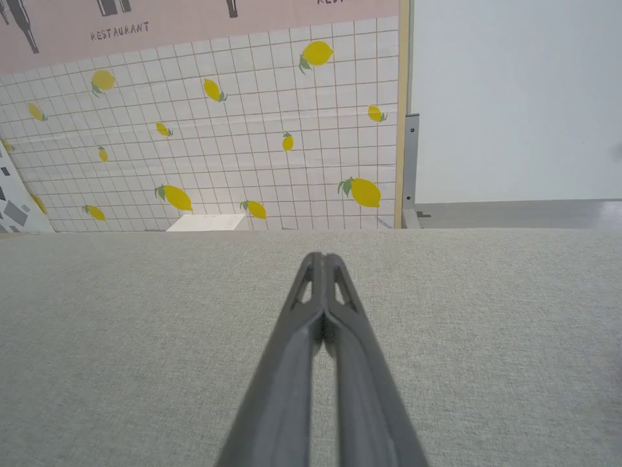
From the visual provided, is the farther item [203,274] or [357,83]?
[357,83]

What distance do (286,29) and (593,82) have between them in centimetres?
83.3

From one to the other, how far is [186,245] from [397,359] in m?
0.310

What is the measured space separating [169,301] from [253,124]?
0.655 meters

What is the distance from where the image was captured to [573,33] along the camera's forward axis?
790 millimetres

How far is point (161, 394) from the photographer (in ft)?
0.745

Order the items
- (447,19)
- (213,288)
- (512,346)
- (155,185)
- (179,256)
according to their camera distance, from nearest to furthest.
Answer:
(512,346) → (213,288) → (179,256) → (447,19) → (155,185)

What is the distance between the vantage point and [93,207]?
1109 mm

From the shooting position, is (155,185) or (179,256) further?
(155,185)

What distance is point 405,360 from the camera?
0.758 ft

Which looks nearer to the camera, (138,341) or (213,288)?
(138,341)

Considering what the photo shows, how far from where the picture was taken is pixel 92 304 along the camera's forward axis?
1.060ft

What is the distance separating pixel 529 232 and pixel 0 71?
1370 mm

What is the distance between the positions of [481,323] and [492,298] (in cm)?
3.8

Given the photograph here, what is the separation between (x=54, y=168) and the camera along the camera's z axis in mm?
1046

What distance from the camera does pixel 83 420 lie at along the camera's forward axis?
0.704 ft

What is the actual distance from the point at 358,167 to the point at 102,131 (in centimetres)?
76.7

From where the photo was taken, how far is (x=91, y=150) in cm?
98.8

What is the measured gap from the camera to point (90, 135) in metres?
0.959

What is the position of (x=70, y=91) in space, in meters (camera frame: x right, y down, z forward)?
(-0.691, -0.407, 0.896)

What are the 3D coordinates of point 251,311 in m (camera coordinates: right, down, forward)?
(-0.054, 0.071, 0.292)

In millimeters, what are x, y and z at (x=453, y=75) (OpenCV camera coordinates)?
(399, -442, 887)

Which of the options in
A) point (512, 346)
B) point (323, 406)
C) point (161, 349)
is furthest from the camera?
point (161, 349)
